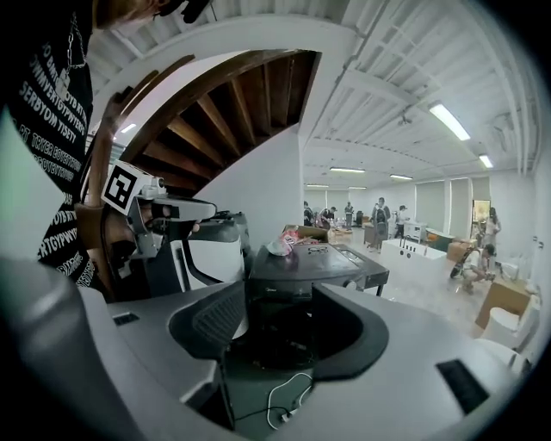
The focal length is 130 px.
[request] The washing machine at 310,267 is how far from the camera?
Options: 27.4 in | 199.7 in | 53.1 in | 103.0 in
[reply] 27.4 in
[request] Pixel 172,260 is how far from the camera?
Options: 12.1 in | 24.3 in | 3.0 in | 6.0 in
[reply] 24.3 in
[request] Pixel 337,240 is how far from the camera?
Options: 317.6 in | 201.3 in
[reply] 201.3 in
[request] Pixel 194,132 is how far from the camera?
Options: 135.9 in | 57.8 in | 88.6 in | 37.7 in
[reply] 37.7 in
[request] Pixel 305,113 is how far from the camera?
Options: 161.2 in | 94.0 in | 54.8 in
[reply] 54.8 in
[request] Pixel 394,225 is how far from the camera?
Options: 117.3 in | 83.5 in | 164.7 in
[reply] 164.7 in
